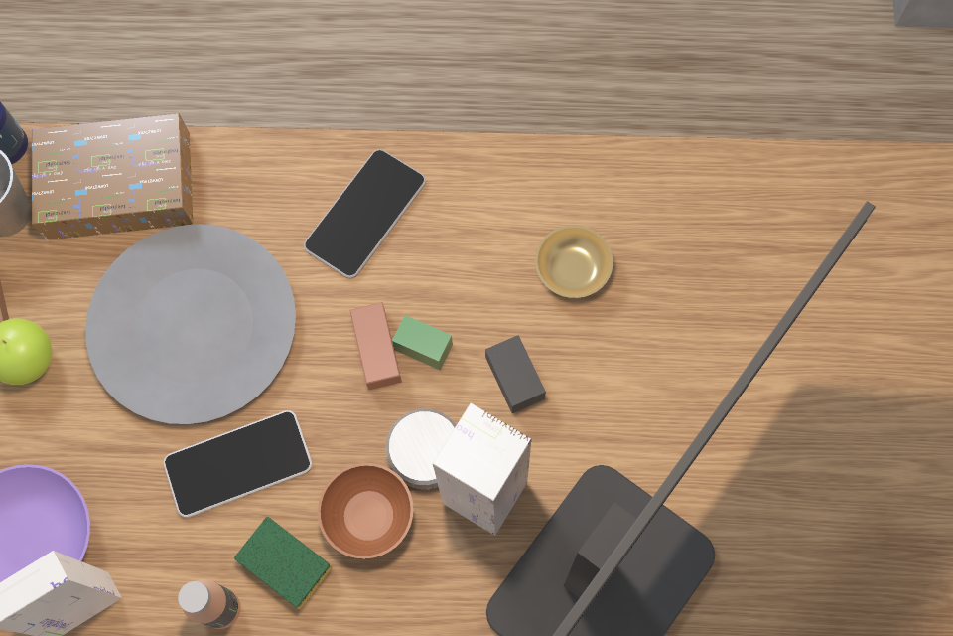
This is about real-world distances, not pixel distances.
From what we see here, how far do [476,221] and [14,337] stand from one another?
0.54 m

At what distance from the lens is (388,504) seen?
137.3 centimetres

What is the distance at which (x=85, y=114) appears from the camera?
2472 mm

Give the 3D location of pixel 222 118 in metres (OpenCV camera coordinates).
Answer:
(-0.503, -0.394, 2.463)

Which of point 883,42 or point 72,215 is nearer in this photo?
point 72,215

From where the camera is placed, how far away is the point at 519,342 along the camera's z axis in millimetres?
1397

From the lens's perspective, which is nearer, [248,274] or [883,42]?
[248,274]

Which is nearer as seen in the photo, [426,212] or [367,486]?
[367,486]

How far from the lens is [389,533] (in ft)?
4.46

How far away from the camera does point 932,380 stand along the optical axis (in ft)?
4.62

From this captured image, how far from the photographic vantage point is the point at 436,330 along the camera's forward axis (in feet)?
4.59

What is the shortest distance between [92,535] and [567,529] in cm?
52.3

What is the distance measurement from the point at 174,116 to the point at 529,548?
0.65 metres

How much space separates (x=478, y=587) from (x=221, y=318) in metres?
0.43

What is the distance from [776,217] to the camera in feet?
4.84

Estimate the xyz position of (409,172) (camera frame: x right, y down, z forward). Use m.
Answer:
(-0.081, -0.175, 1.494)

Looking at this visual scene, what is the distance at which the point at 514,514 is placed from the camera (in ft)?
4.50
